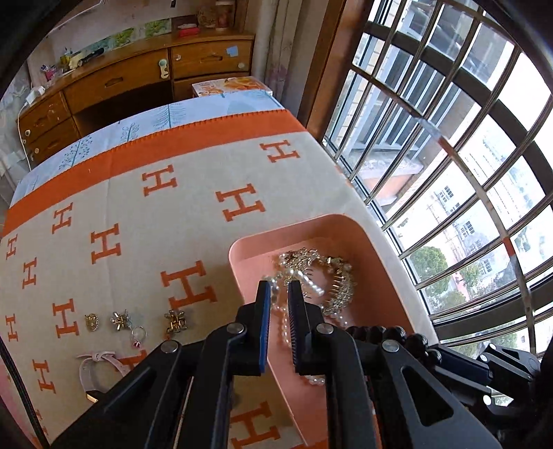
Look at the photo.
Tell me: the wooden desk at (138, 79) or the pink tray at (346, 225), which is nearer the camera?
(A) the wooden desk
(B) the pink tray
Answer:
(B)
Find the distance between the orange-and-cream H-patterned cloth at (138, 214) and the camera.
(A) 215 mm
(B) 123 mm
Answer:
(A)
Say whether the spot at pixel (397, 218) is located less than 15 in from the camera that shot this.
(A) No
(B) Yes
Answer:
(A)
